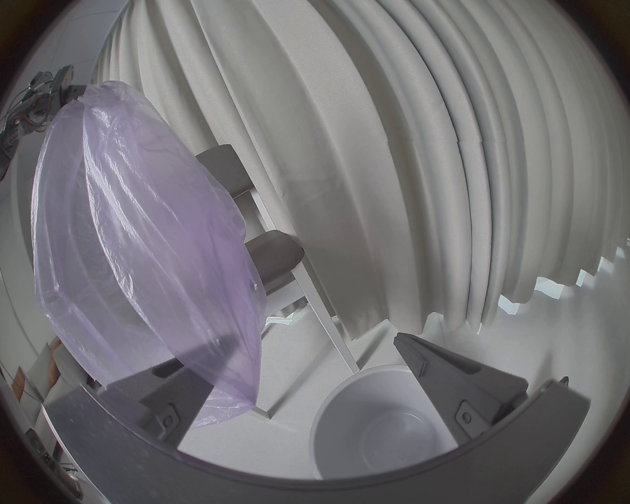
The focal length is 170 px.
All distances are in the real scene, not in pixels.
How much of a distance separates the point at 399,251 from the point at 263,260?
282mm

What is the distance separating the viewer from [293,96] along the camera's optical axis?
287 mm

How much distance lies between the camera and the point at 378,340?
52.0cm

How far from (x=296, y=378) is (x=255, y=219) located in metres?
0.611

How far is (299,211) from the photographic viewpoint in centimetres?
37.2

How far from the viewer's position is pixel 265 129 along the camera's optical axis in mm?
299

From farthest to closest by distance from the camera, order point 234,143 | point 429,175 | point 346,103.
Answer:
point 234,143 → point 429,175 → point 346,103

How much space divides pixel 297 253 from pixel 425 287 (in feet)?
1.157

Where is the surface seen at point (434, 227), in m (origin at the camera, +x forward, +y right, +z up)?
(0.348, 0.283, 0.059)

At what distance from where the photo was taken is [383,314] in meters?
0.541

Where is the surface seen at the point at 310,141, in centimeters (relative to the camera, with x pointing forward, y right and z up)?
(32.8, -0.8, 24.1)

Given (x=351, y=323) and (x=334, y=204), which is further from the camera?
(x=351, y=323)

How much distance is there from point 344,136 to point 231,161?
0.406 metres

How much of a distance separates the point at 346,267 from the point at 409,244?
17.8 cm

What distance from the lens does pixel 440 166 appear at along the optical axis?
0.785 feet

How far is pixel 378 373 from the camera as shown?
0.234 metres

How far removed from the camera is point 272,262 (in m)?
0.271

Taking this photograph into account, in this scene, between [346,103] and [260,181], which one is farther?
[260,181]

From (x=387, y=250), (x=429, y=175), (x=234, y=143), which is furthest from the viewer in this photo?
(x=234, y=143)

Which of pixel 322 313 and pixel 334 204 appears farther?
pixel 334 204

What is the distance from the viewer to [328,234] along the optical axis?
0.406 m

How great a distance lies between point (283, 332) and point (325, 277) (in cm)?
46.2

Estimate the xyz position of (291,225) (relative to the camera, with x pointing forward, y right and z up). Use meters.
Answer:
(0.386, -0.052, 0.062)
